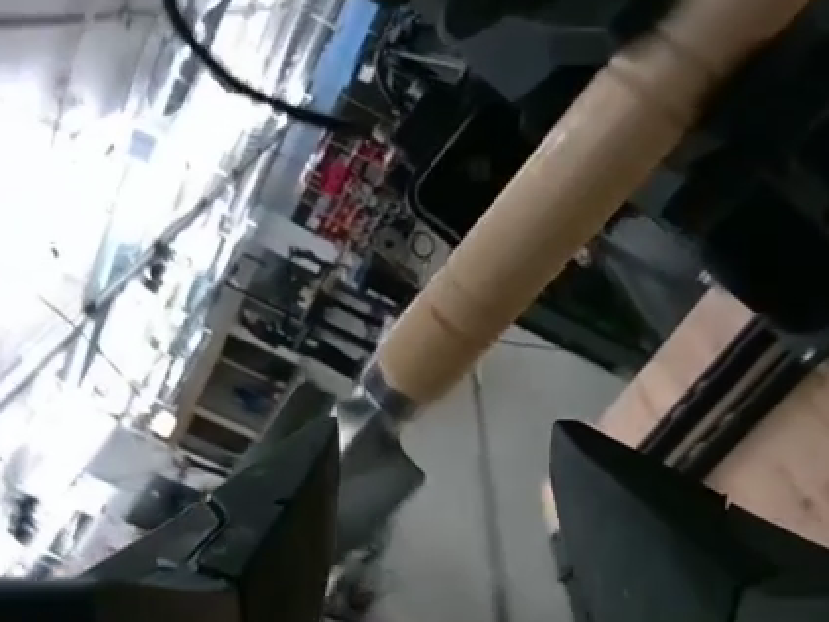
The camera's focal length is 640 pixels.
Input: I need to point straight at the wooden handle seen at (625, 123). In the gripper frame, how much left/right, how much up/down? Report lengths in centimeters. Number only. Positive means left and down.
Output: (-2.7, -5.4)
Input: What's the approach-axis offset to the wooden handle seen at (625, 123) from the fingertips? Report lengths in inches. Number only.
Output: 0.6
